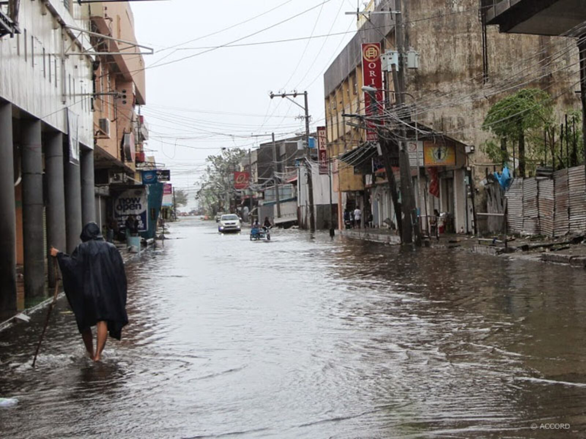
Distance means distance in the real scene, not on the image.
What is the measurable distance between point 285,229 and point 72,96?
56384 millimetres

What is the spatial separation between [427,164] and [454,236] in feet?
12.9

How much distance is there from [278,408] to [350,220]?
5820 centimetres

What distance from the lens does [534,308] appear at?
12.9 meters

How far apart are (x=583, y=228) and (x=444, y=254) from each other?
4731 millimetres

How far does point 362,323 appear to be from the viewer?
1219cm

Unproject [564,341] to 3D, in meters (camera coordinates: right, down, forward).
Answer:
(3.16, 1.42, 9.74)

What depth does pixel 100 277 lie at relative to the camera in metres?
9.59

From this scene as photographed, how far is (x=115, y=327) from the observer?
31.8 feet

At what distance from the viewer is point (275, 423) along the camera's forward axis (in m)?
6.34

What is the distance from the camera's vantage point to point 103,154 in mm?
32094

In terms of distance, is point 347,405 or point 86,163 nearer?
point 347,405

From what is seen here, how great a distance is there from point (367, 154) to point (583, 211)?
26.5m

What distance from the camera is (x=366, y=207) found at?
215 ft

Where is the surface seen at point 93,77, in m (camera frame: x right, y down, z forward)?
(-6.82, -4.84, 28.58)

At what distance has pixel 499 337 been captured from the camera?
33.7 ft

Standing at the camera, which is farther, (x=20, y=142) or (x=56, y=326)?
(x=20, y=142)

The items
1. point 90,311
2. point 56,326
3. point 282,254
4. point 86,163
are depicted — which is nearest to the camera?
point 90,311

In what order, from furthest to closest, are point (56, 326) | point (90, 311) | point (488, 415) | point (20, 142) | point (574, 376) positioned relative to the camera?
point (20, 142), point (56, 326), point (90, 311), point (574, 376), point (488, 415)

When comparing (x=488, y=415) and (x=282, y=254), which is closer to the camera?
(x=488, y=415)

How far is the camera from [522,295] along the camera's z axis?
49.0 feet

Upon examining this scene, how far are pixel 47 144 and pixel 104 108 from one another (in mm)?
17864

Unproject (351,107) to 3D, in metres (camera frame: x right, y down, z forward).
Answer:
(4.27, -8.29, 61.66)
